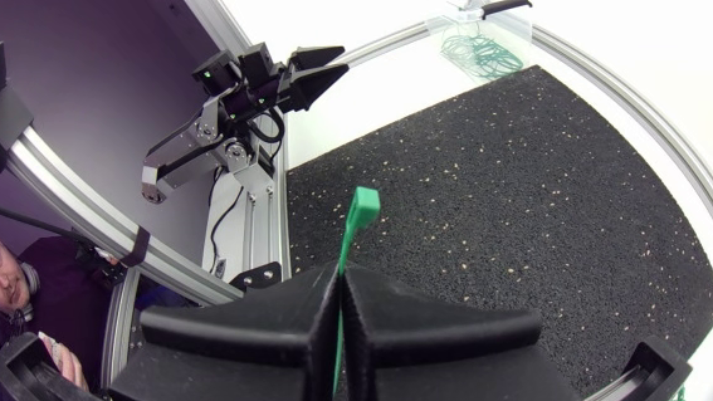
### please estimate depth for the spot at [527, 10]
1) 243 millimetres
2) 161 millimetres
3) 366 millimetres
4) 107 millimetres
3) 366 millimetres

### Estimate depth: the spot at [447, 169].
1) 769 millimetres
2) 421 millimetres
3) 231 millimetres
2) 421 millimetres

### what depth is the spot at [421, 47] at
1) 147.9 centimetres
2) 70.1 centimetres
2) 70.1 centimetres

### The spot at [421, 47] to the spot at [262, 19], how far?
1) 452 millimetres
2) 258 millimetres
1) 452 millimetres

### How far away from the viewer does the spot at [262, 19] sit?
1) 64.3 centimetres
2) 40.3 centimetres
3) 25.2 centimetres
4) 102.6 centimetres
1) 64.3 centimetres

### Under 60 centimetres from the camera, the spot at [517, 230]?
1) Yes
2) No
1) Yes

